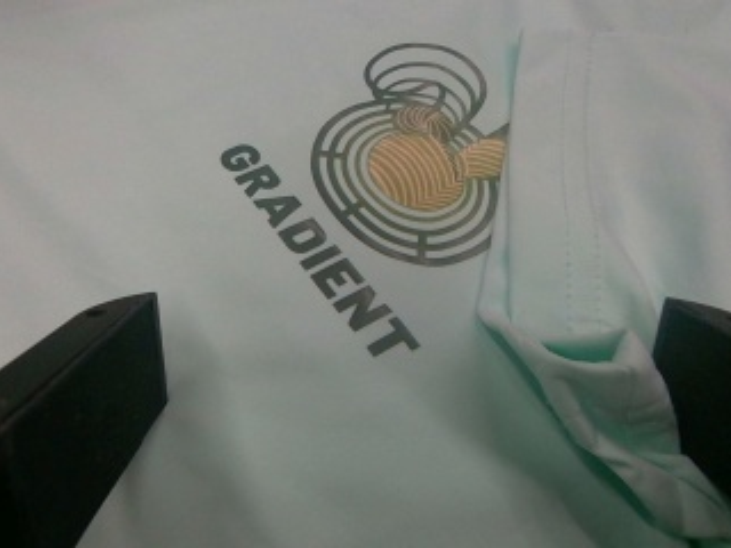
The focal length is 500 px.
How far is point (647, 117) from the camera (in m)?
0.111
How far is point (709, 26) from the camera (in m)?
0.139
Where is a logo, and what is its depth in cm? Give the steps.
Position in the image: (405, 165)
Opposite edges: (318, 133), (501, 169)
Size in the image = √((501 - 318)² + (169 - 133)²) = 187 px
Actual size ≈ 4.0 cm
Distance from the camera = focal length · actual size / size in the image = 500 · 4.0 / 187 = 10.7 cm
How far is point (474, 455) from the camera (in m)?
0.078
